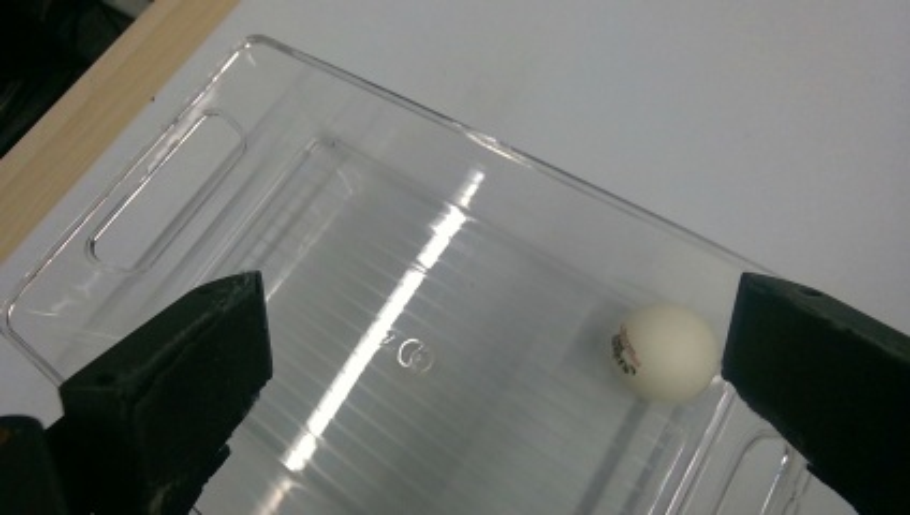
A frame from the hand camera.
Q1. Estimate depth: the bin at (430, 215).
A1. The depth is 10.0 in.

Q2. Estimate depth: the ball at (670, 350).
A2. The depth is 6.9 in.

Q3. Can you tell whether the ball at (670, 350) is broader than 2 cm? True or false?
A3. True

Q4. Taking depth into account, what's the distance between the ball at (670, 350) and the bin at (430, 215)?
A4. It's about 5.4 in.

